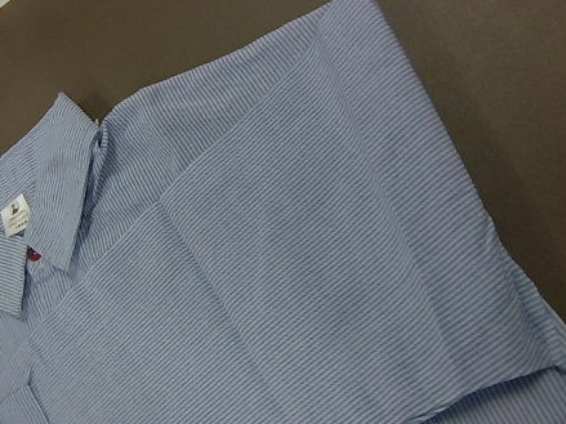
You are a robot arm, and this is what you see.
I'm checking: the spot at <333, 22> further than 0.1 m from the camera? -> Yes
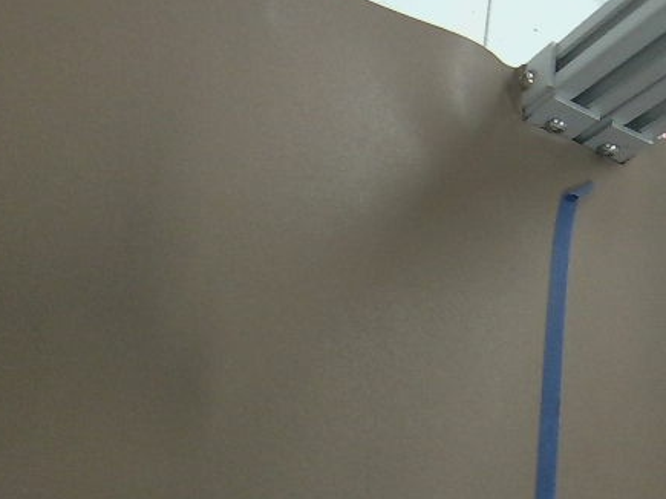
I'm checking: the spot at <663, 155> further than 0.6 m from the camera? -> No
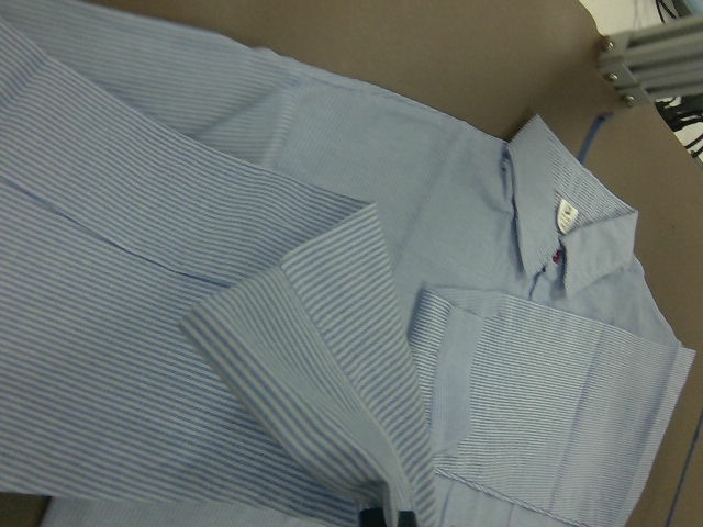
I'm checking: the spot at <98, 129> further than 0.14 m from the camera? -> Yes
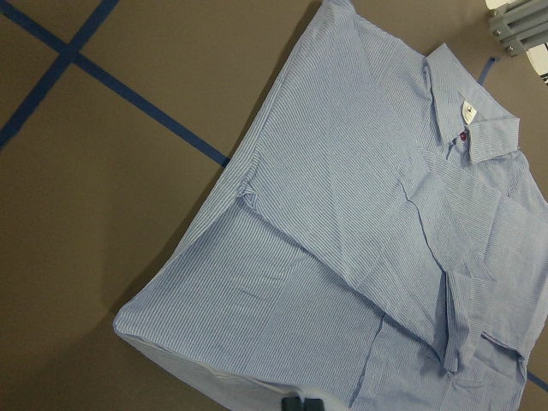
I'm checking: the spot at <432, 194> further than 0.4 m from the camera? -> Yes
